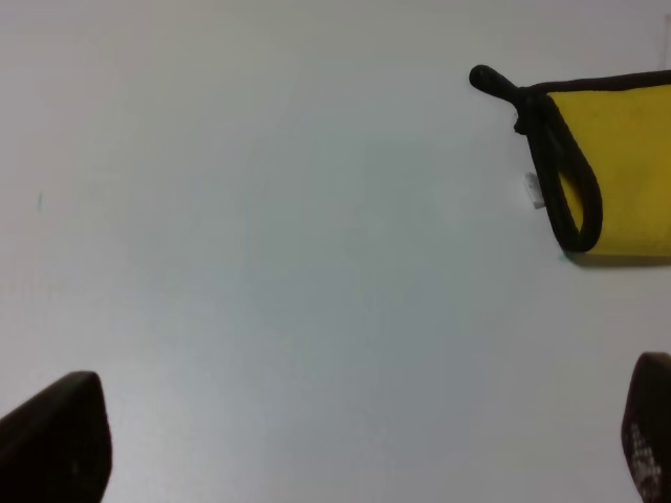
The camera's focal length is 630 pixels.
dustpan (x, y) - No dustpan in this image
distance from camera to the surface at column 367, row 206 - 36.9 cm
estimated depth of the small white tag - 38.0 cm
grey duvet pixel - Not in view
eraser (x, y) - Not in the image
